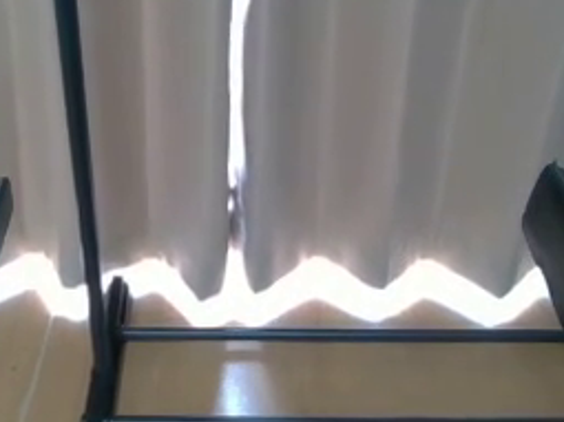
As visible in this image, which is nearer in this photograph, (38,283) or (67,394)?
(67,394)

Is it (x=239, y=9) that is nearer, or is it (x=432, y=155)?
(x=239, y=9)

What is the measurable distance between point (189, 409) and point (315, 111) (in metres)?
0.438

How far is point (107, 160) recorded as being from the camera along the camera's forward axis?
3.349ft

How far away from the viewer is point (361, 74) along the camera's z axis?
962mm

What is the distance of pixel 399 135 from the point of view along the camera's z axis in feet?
3.246

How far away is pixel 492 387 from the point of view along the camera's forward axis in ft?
3.393

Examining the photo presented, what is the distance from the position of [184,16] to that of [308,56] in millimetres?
168

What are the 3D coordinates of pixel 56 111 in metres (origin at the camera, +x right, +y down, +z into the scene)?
(-0.297, -0.132, 0.936)

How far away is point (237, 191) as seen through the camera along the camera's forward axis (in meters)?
1.030

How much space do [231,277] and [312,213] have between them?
0.520ft

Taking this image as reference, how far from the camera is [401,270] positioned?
45.23 inches

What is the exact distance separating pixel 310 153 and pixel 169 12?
10.96 inches

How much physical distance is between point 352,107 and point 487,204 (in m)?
0.253

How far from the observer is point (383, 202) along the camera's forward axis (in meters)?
1.054

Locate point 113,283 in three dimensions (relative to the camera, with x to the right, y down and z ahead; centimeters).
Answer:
(-26.5, 11.3, 112.3)

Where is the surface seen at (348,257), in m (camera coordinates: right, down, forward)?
(0.099, 0.070, 1.135)

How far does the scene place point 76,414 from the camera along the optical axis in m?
0.947

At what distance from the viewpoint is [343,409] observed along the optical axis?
3.228ft

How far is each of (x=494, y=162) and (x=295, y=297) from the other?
354mm
